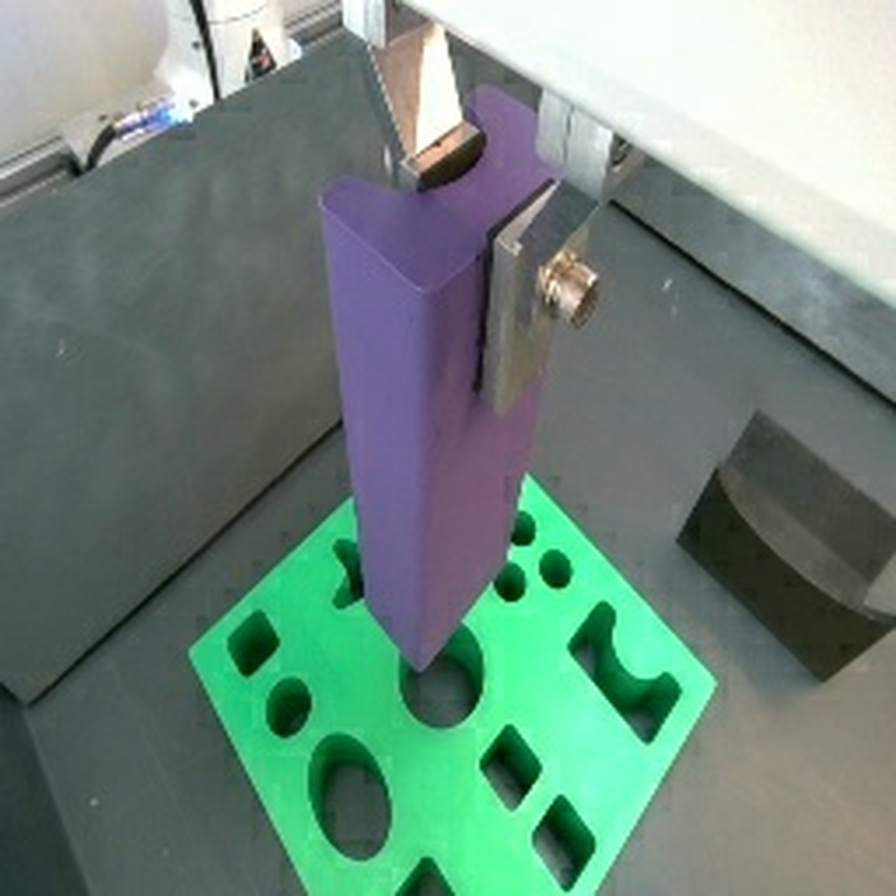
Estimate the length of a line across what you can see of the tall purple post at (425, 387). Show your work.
Real size ≈ 14.8 cm
Endpoints: (408, 655), (438, 191)
Size in the image = √((438 - 408)² + (655 - 191)²) = 465 px
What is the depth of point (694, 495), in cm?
44.8
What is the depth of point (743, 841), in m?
0.334
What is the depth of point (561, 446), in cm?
46.9
